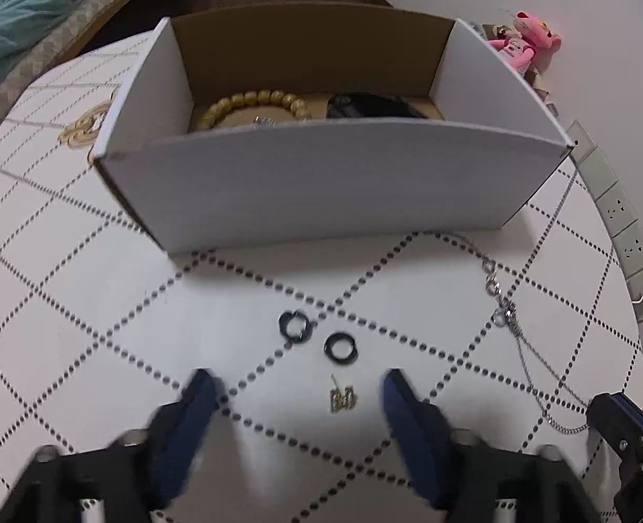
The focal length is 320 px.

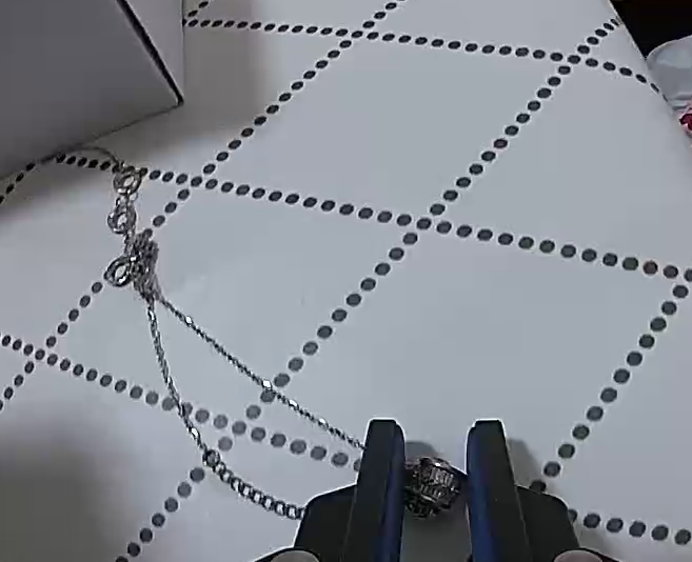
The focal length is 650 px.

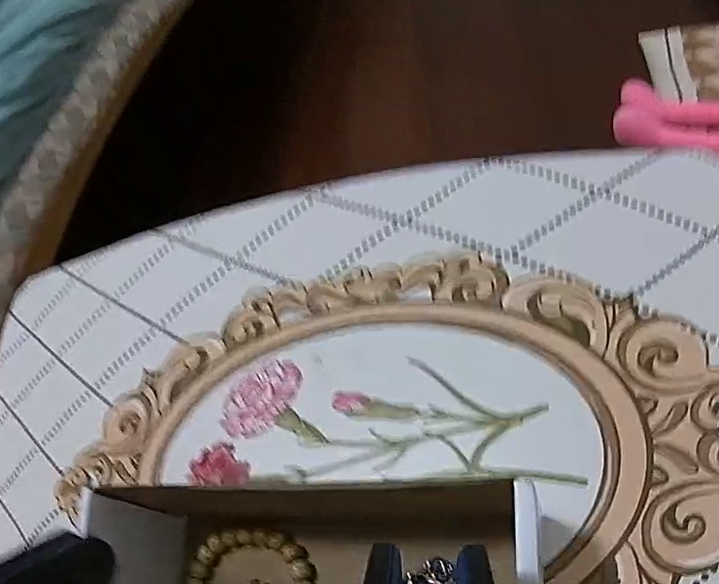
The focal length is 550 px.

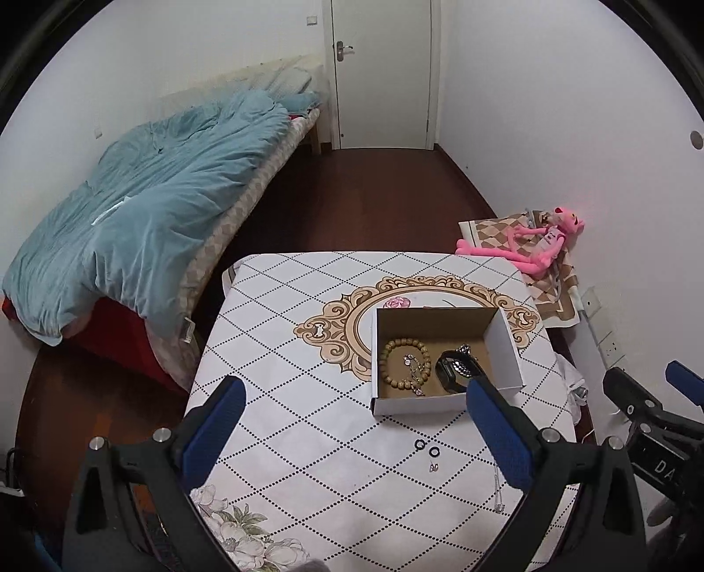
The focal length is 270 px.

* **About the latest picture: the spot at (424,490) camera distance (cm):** 25.3
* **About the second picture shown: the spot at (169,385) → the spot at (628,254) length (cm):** 11.3
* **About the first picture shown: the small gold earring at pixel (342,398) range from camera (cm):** 12.2
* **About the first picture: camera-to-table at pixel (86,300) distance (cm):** 13.0
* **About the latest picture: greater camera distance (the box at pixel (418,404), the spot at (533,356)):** spot at (533,356)
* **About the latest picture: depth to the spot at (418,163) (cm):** 198.8
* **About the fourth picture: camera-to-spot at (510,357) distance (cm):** 30.0
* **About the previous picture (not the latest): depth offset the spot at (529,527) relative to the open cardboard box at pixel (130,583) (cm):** -7.1
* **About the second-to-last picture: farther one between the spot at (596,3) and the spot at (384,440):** spot at (596,3)
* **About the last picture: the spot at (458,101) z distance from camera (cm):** 147.2
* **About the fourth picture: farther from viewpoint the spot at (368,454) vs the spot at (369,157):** spot at (369,157)
